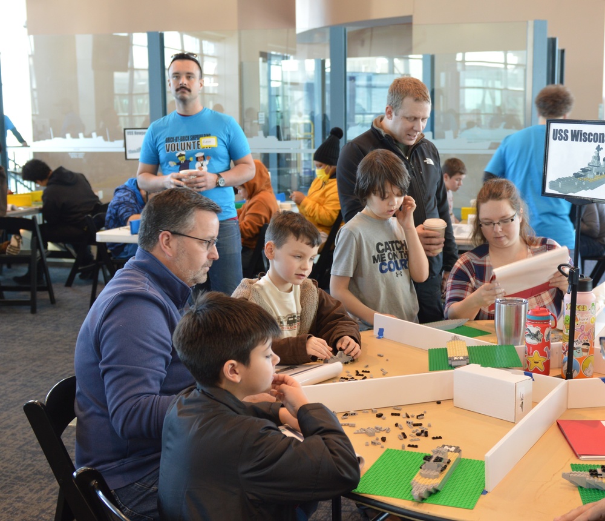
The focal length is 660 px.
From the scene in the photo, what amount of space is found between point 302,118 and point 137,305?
574 centimetres

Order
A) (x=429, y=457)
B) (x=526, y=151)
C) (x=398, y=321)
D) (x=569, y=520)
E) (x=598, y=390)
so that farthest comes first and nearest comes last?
(x=526, y=151) → (x=398, y=321) → (x=598, y=390) → (x=429, y=457) → (x=569, y=520)

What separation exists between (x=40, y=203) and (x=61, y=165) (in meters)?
0.76

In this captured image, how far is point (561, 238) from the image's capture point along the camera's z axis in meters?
3.74

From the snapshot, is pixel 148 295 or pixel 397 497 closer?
pixel 397 497

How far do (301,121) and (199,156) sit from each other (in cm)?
370

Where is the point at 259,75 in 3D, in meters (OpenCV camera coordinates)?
(-0.45, -1.96, 6.95)

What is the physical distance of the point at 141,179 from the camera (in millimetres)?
3529

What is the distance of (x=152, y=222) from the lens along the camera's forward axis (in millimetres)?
1806

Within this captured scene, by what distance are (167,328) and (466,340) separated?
91 cm

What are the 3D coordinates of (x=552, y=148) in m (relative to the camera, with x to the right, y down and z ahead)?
(0.69, -0.31, 1.81)

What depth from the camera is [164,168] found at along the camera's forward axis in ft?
11.8

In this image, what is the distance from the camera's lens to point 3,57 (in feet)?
25.0

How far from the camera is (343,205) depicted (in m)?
2.93

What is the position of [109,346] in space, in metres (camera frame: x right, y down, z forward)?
(-0.44, 0.20, 1.50)

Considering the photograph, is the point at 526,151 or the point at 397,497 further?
the point at 526,151

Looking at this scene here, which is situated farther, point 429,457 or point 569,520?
point 429,457

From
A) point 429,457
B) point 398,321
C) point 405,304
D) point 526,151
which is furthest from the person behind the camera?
point 526,151

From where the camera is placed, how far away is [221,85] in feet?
23.2

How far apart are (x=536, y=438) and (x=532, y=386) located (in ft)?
0.62

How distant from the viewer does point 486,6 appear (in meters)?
6.77

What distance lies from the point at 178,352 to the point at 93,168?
21.6 ft

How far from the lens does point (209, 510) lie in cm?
122
